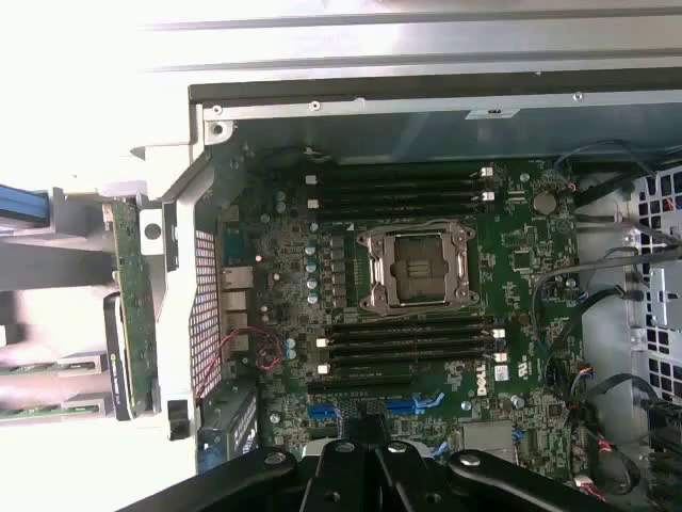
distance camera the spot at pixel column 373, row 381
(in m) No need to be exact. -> Its depth is about 0.36 m.
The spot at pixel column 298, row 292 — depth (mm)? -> 359 mm from the camera.
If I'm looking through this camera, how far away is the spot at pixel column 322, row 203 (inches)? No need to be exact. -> It's roughly 14 in from the lens.
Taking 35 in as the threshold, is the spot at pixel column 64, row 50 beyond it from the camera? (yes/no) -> no
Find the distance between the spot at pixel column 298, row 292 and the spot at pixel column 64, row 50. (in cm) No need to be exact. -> Best guess: 31 cm.
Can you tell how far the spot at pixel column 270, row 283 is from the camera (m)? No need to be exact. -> It's roughly 0.36 m from the lens.
